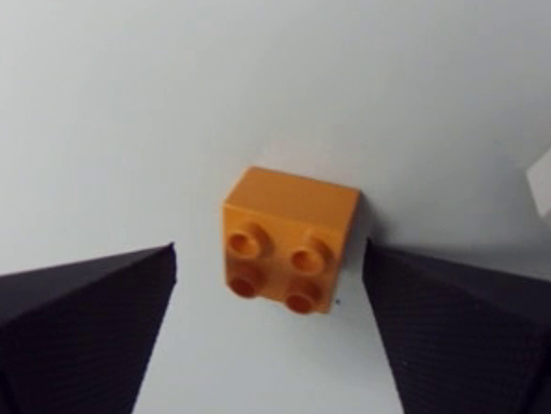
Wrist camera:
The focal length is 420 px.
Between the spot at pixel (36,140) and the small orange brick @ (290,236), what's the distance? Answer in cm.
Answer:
approx 11.0 cm
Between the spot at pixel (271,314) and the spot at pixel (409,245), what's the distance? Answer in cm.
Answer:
approx 6.1 cm
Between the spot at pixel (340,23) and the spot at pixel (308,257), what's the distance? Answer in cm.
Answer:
approx 5.5 cm
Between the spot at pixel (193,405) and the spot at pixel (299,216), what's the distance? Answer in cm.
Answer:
approx 19.1 cm
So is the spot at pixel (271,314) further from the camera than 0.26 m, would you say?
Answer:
no
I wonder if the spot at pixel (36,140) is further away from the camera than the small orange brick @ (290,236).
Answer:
yes
